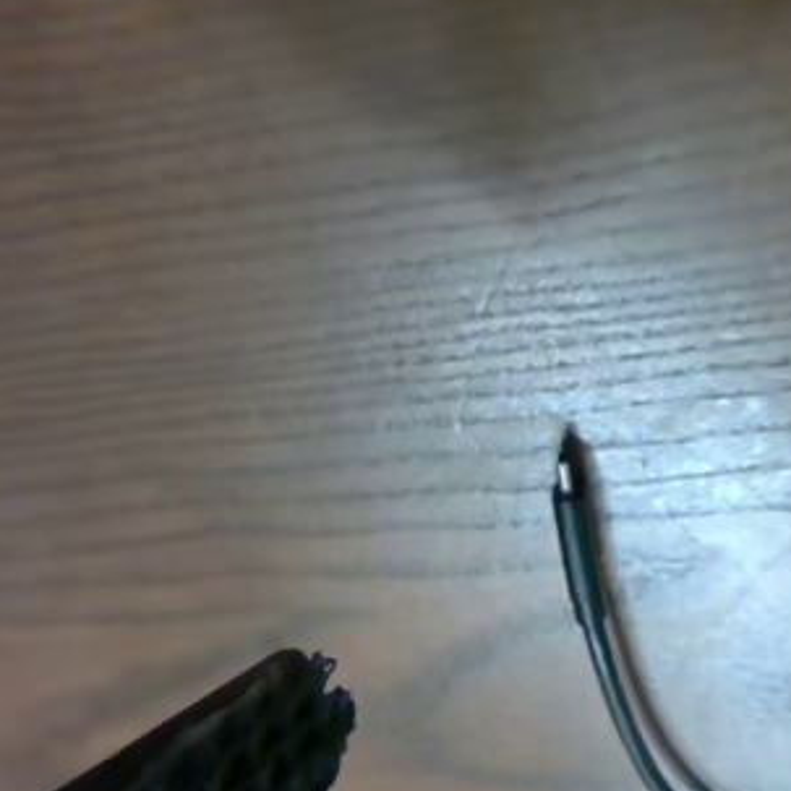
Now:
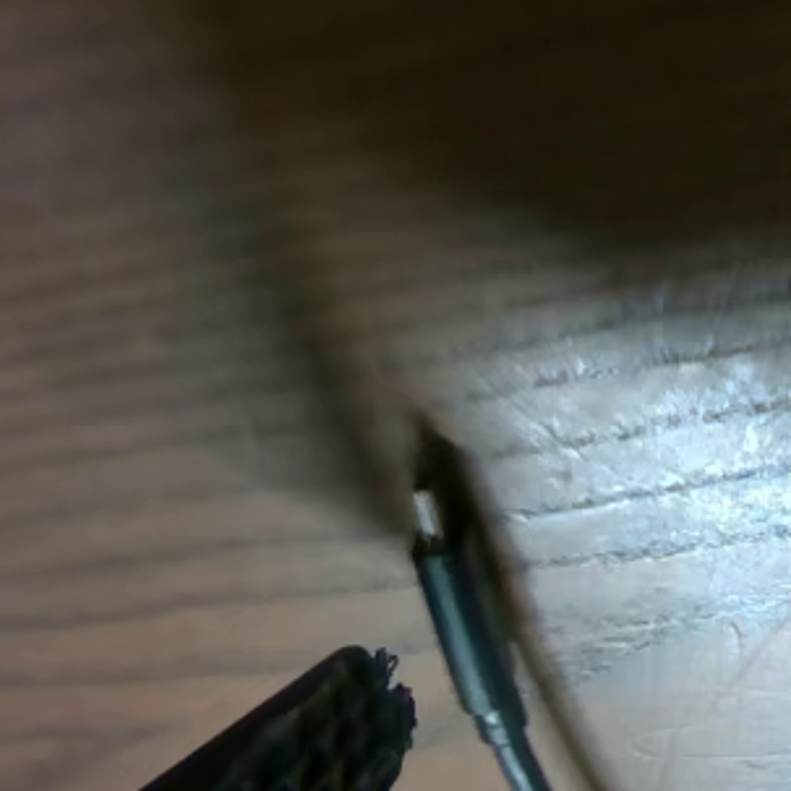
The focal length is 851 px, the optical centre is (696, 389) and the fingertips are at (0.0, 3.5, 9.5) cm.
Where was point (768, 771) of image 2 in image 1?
[749, 672]
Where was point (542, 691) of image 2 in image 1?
[610, 605]
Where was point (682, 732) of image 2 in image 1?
[696, 640]
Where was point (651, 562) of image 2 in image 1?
[688, 521]
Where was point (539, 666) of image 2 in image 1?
[610, 587]
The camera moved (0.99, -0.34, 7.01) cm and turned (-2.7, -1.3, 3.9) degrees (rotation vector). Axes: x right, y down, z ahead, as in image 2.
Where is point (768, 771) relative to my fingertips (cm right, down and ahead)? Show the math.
Match in image 1: (749, 672)
Lens distortion: small
With the camera's turn undone = (749, 672) rotated by (2.7, 1.3, -3.9) degrees = (785, 624)
Shift in y = 624 − 771 = -147 px
Pixels from centre = 624 − 389 = 235 px
Depth = (focal length × move down − pixels from centre × move ahead) ÷ shift = (851 × (-0.34) − 235 × 7.01) ÷ (-147) = (-289.34 − 1647.35) ÷ (-147) = -1936.69 ÷ (-147) = 13.2 cm
Right of the camera = (x − centre x) × depth ÷ focal length = (768 − 696) × 13.2 ÷ 851 = 1.1 cm
Down from the camera = (y − centre y) × depth ÷ focal length = (771 − 389) × 13.2 ÷ 851 = 5.9 cm
From the fingertips = (right, down, depth) − fingertips = (1.1, 5.9, 13.2) − (0.0, 3.5, 9.5) = (1.1, 2.4, 3.7) cm
Is that point where the fingertips would close? no
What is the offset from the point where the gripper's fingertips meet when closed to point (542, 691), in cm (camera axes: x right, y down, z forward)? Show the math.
Match in image 1: (610, 605)
Lens distortion: small
With the camera's turn undone = (610, 605) rotated by (2.7, 1.3, -3.9) degrees = (644, 567)
Shift in y = 567 − 691 = -124 px
Pixels from centre = 567 − 389 = 178 px
Depth = (focal length × move down − pixels from centre × move ahead) ÷ shift = (851 × (-0.34) − 178 × 7.01) ÷ (-124) = (-289.34 − 1247.78) ÷ (-124) = -1537.12 ÷ (-124) = 12.4 cm
Right of the camera = (x − centre x) × depth ÷ focal length = (542 − 696) × 12.4 ÷ 851 = -2.2 cm
Down from the camera = (y − centre y) × depth ÷ focal length = (691 − 389) × 12.4 ÷ 851 = 4.4 cm
From the fingertips = (right, down, depth) − fingertips = (-2.2, 4.4, 12.4) − (0.0, 3.5, 9.5) = (-2.2, 0.9, 2.9) cm
Is that point where the fingertips would close? no
